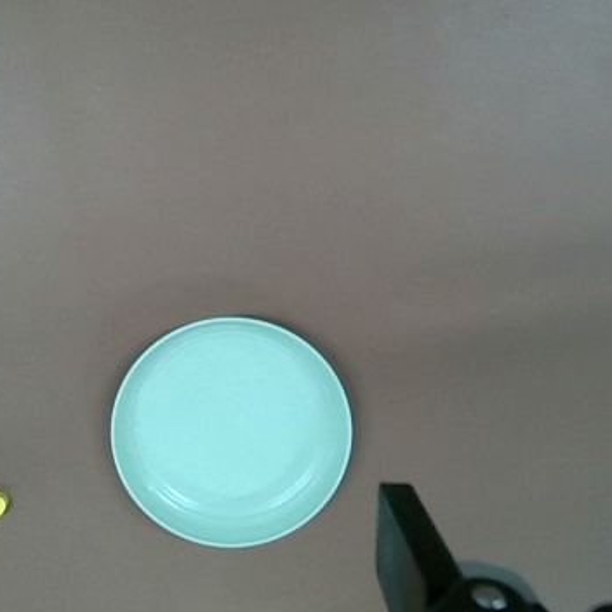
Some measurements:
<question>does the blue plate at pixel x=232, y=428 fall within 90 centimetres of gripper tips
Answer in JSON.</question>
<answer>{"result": true}</answer>
